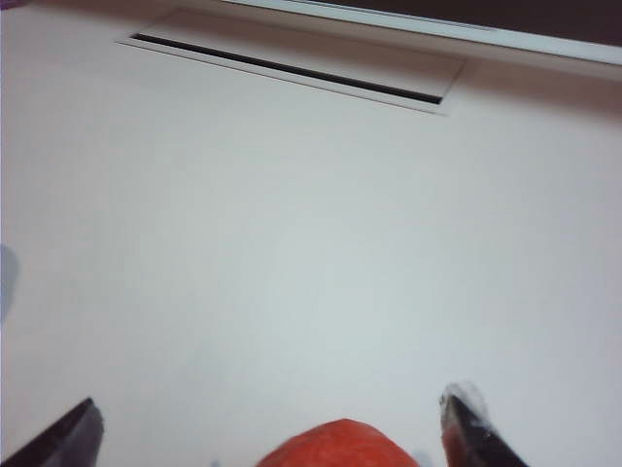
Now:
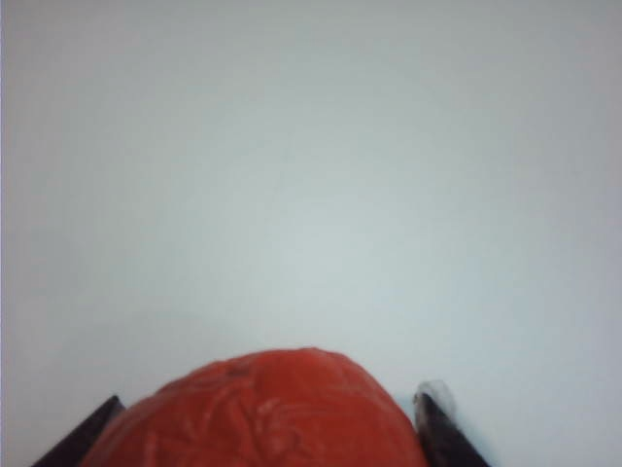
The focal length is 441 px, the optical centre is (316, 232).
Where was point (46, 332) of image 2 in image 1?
[149, 415]
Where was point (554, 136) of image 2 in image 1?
[529, 278]
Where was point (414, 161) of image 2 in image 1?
[424, 291]
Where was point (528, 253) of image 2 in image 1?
[508, 373]
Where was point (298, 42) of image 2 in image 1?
[334, 183]
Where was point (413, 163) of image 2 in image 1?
[423, 293]
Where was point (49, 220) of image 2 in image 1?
[146, 323]
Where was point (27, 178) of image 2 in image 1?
[128, 286]
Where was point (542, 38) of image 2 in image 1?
[522, 193]
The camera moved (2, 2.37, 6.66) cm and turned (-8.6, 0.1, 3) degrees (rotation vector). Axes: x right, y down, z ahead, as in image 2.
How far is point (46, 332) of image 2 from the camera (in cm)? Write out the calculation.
Same point in image 1: (149, 415)
Lens distortion: small
Without the rotation = (149, 415) rotated by (8.6, -0.1, -3) degrees = (164, 349)
Disparity in x = 164 − 46 = 118 px
Pixels from centre = 164 − 316 = -152 px
Depth = (focal length × move right − pixels from centre × move ahead) ÷ disparity = (441 × 2 − (-152) × 6.66) ÷ 118 = (882 − (-1012.32)) ÷ 118 = 1894.32 ÷ 118 = 16.1 cm
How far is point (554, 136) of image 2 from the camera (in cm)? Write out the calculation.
Same point in image 1: (529, 278)
Lens distortion: small
Without the rotation = (529, 278) rotated by (8.6, -0.1, -3) degrees = (528, 200)
Disparity in y = 200 − 136 = 64 px
Pixels from centre = 200 − 232 = -32 px
Depth = (focal length × move down − pixels from centre × move ahead) ÷ disparity = (441 × 2.37 − (-32) × 6.66) ÷ 64 = (1045.17 − (-213.12)) ÷ 64 = 1258.29 ÷ 64 = 19.7 cm
